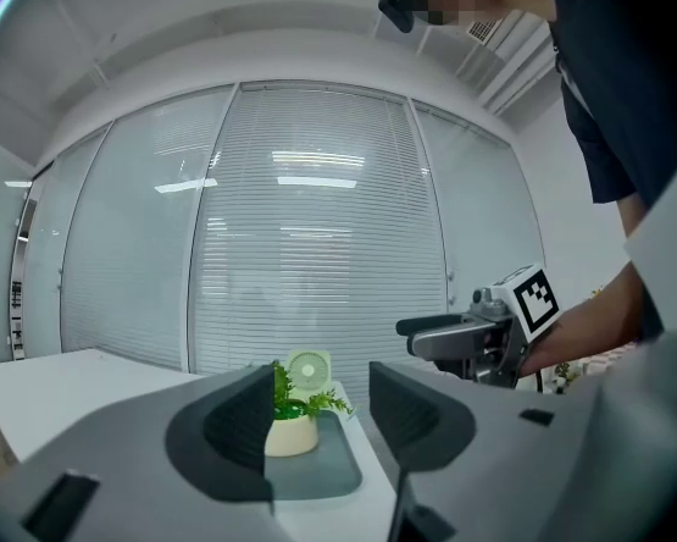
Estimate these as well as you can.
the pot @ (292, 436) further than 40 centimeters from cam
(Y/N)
N

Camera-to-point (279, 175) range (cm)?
approximately 67.5 centimeters

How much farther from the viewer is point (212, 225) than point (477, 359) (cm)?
approximately 45.9 centimeters

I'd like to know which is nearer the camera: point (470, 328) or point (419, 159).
point (470, 328)

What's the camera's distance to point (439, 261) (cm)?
approximately 71.3 centimeters

